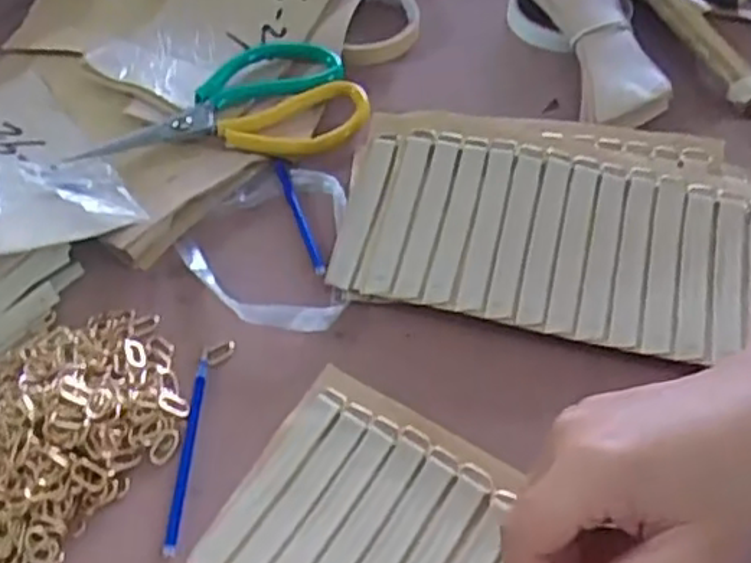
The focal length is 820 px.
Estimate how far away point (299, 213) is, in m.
0.490
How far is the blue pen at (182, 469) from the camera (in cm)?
39.9
